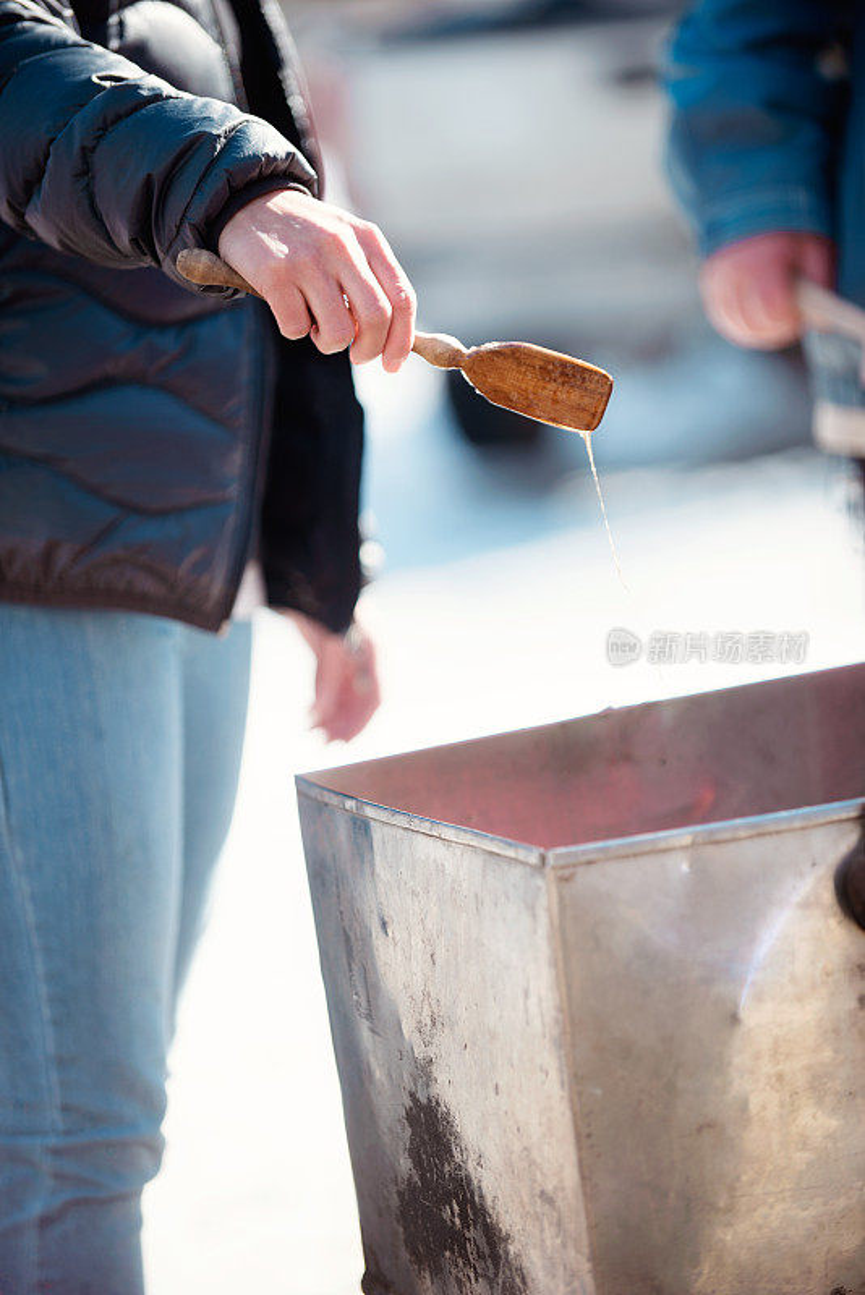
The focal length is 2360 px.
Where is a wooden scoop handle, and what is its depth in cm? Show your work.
Position in the image: (229, 277)
Opposite edges: (177, 261), (462, 358)
Apparent size = sqrt((462 - 177)^2 + (358 - 261)^2) = 301 px
True size: about 18.5 cm
Depth = focal length * true size / apparent size = 2360 * 18.5 / 301 = 145.0 cm
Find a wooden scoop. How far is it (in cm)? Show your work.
Position in the image: (478, 366)
Opposite edges: (177, 259), (605, 405)
Apparent size = sqrt((605 - 177)^2 + (405 - 259)^2) = 452 px
True size: about 29.4 cm
Depth = focal length * true size / apparent size = 2360 * 29.4 / 452 = 153.5 cm
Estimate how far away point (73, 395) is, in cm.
169.1
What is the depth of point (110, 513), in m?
1.710
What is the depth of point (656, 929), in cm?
144.7
